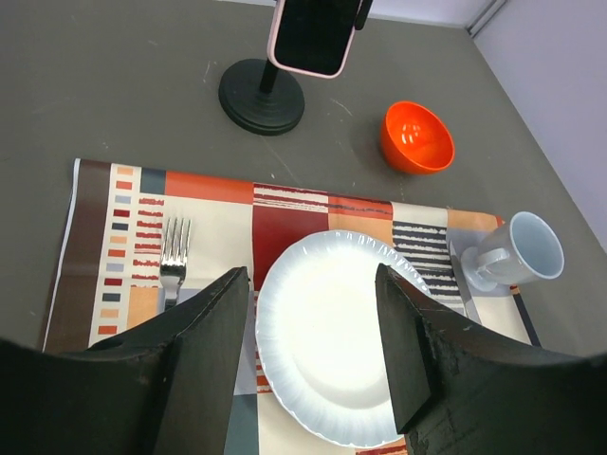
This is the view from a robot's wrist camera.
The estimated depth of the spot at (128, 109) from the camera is 412mm.
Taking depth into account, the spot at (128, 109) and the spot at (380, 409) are 412mm apart.
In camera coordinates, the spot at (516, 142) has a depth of 704mm.
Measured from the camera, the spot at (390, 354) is 122mm away.
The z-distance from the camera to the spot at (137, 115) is 413mm.
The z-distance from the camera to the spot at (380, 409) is 346mm.
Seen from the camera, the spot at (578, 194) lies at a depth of 746mm.
